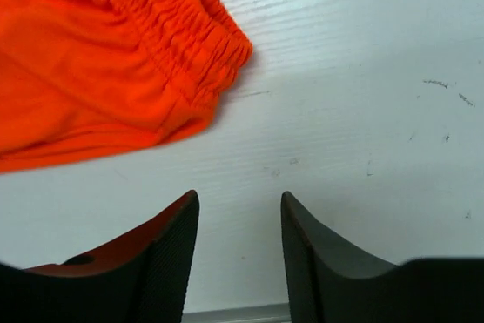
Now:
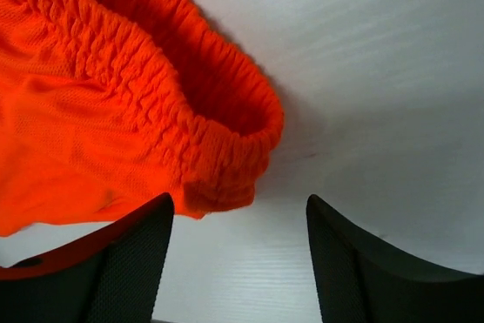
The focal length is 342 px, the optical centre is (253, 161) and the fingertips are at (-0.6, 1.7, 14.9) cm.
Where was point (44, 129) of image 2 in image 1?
[39, 44]
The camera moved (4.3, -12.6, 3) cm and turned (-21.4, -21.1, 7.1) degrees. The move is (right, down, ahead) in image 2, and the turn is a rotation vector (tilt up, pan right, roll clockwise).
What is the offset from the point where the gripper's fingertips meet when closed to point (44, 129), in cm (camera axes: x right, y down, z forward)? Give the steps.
Same point in image 1: (39, 44)
Lens distortion: small
With the camera's turn undone = (39, 44) rotated by (21.4, 21.1, -7.1) degrees = (144, -69)
Parallax in y = -69 - 129 = -198 px
Pixels from centre = -69 - 161 = -230 px
Depth = (focal length * move down - pixels from centre * move ahead) / parallax = (342 * (-12.6) - (-230) * 3) / (-198) = (-4309.2 - (-690)) / (-198) = -3619.2 / (-198) = 18.3 cm
Right of the camera = (x - centre x) * depth / focal length = (44 - 253) * 18.3 / 342 = -11.2 cm
Down from the camera = (y - centre y) * depth / focal length = (129 - 161) * 18.3 / 342 = -1.7 cm
Offset = (right, down, depth) - fingertips = (-11.2, -1.7, 18.3) - (-0.6, 1.7, 14.9) = (-10.6, -3.4, 3.4) cm
Would closing now pinch that exact spot? no
